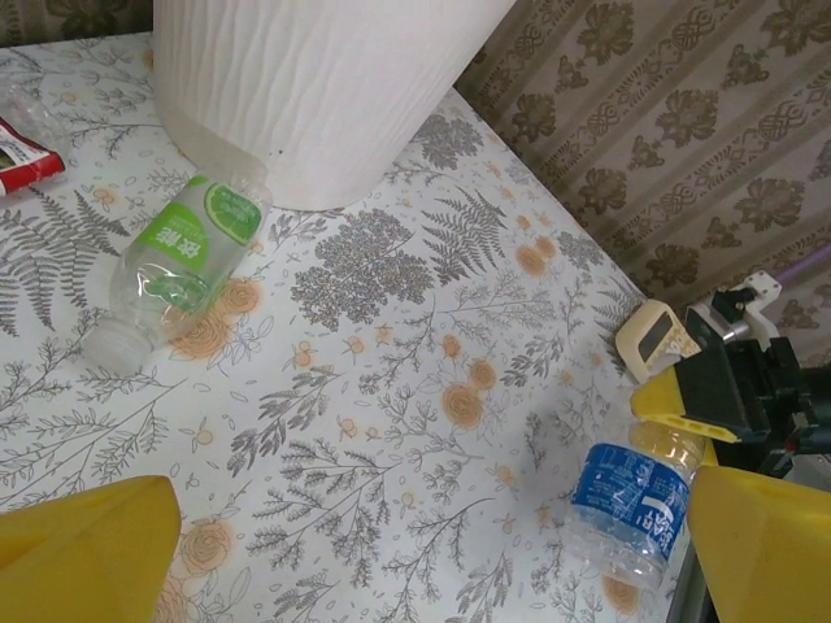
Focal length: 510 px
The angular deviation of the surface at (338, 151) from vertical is 4 degrees.
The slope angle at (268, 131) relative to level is 87 degrees.
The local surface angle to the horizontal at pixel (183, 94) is 86 degrees.
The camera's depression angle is 49 degrees.
